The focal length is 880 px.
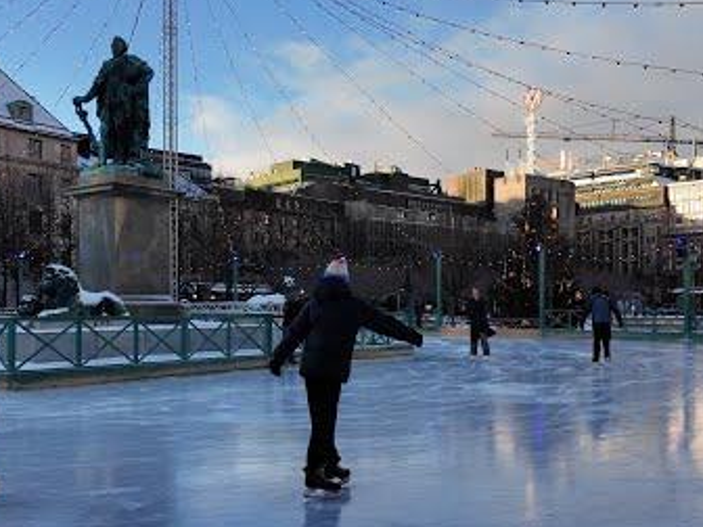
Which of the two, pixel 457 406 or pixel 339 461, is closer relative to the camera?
pixel 339 461

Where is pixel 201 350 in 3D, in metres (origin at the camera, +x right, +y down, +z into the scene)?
(-2.87, 1.67, 16.63)

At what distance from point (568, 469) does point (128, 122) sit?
44.8ft

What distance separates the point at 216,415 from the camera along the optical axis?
1035 cm

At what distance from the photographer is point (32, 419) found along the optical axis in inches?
392

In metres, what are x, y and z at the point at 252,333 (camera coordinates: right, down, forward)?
(-2.02, 1.42, 17.64)

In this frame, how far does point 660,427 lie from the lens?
31.4 feet

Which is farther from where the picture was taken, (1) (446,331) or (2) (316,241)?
(2) (316,241)

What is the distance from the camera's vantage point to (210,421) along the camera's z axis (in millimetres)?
9801

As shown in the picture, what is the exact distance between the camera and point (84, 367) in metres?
13.9

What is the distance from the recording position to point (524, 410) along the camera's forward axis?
11.0 metres

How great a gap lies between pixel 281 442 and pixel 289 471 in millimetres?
1465

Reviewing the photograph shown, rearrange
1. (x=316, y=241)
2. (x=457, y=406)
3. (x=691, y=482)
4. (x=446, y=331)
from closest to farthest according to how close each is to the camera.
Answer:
1. (x=691, y=482)
2. (x=457, y=406)
3. (x=446, y=331)
4. (x=316, y=241)

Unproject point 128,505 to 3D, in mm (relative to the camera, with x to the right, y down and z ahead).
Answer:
(-1483, 1608, 5708)

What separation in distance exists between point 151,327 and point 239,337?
219cm

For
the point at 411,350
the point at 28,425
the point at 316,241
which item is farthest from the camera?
the point at 316,241

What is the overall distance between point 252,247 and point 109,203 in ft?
168

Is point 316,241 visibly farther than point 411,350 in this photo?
Yes

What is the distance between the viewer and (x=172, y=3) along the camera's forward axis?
19341mm

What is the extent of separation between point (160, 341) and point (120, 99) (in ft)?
18.5

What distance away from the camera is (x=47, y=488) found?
245 inches

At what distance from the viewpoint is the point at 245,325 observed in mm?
17890

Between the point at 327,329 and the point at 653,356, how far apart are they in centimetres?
1819
